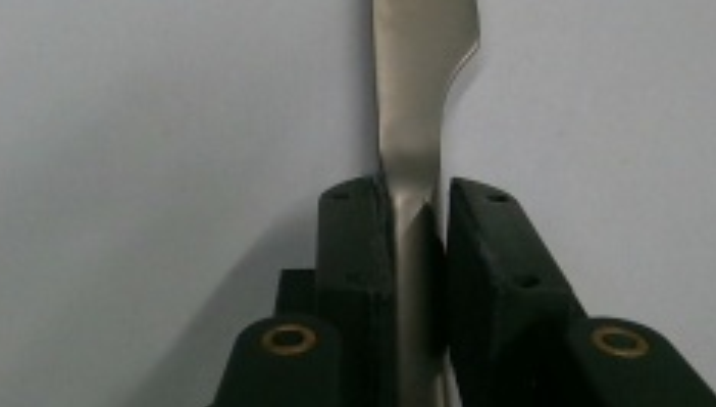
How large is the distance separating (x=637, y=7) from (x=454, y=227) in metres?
0.078

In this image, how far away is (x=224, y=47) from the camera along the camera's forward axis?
12.7 centimetres

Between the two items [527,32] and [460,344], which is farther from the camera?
[527,32]

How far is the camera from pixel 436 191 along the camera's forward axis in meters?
0.099

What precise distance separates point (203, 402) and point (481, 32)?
0.082m

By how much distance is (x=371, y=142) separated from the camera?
4.09 inches

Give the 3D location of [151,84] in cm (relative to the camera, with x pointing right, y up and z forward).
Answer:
(-3.8, 2.2, 12.3)

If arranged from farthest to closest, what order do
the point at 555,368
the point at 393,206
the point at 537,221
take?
the point at 537,221 → the point at 393,206 → the point at 555,368

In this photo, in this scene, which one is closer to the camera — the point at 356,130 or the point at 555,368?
the point at 555,368

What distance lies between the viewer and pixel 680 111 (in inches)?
5.10

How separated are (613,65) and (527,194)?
35 mm

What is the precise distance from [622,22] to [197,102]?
3.44 inches

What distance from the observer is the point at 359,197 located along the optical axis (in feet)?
0.310

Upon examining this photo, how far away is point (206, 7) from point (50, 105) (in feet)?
0.114

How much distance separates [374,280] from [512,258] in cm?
1.7

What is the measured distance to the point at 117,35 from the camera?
4.96 inches

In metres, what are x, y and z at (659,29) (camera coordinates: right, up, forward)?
(0.062, 0.036, 0.136)

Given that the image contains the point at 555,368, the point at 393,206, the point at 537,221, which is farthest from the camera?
the point at 537,221

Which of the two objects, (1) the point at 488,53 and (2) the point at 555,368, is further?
(1) the point at 488,53

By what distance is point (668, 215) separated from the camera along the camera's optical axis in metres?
0.121

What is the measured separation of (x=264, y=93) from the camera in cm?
12.4

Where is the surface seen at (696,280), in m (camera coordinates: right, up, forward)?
(0.060, -0.013, 0.117)

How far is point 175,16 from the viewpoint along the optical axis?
0.422 feet
